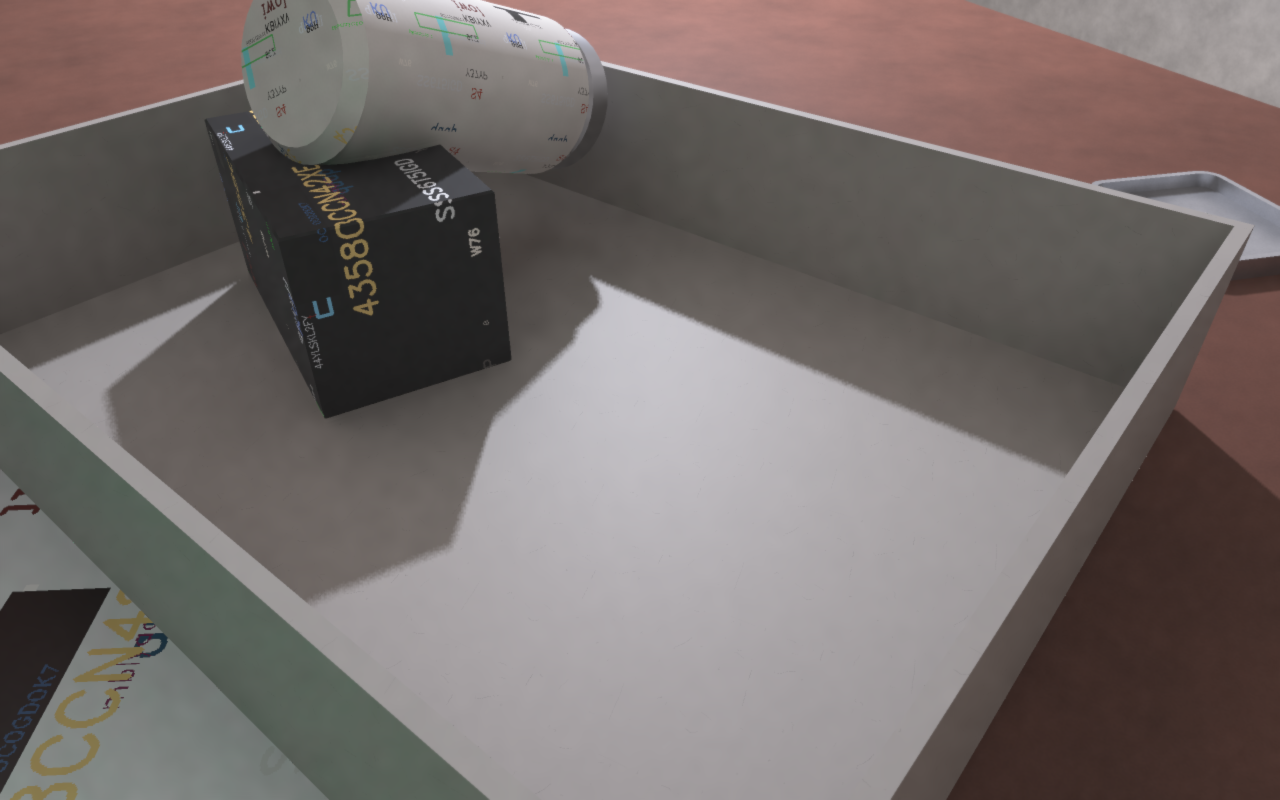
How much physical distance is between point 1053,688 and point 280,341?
1.017ft

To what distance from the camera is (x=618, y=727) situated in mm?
233

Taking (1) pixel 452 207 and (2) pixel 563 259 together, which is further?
(2) pixel 563 259

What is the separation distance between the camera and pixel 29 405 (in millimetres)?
231

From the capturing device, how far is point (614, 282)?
1.372 feet

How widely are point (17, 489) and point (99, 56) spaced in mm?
550

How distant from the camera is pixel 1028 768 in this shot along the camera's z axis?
0.23 m

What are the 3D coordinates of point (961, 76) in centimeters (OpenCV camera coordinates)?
(23.8, -24.0, 67.5)

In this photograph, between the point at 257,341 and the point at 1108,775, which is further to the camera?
the point at 257,341

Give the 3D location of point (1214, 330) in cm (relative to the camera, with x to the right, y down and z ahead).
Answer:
(24.8, -3.0, 39.3)

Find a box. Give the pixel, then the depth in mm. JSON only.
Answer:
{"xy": [368, 264], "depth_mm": 313}

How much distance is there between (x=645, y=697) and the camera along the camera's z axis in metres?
0.24

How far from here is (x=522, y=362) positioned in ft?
1.20

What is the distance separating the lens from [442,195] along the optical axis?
1.047 ft

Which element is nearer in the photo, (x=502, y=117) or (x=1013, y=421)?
(x=1013, y=421)

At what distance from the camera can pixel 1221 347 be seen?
0.38 m

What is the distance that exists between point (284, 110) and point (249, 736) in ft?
0.71

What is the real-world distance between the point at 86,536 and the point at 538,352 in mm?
170
